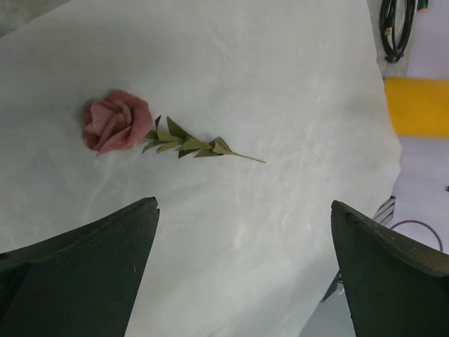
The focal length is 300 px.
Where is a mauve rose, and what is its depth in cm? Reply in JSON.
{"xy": [118, 119], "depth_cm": 21.0}
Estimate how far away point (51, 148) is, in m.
0.211
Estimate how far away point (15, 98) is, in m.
0.190
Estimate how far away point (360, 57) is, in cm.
50.1
